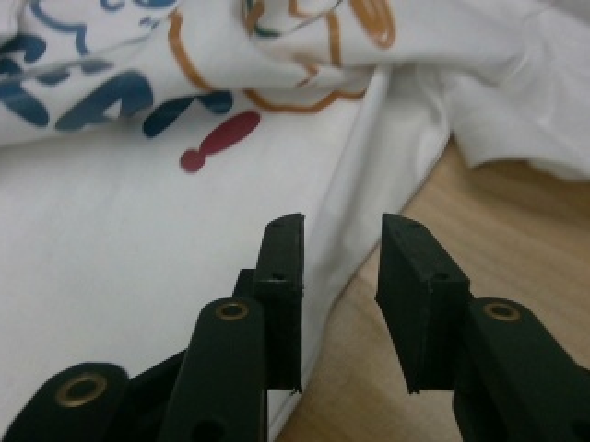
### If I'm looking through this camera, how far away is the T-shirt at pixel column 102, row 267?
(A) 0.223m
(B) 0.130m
B

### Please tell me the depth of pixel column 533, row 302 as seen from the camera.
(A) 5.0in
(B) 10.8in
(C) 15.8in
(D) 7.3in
A

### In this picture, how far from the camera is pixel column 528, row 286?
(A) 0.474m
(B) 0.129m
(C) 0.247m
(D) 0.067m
B

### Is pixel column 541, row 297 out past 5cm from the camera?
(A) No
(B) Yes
B

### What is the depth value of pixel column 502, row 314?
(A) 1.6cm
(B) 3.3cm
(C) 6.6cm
C

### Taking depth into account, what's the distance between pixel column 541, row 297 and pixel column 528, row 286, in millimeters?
5mm

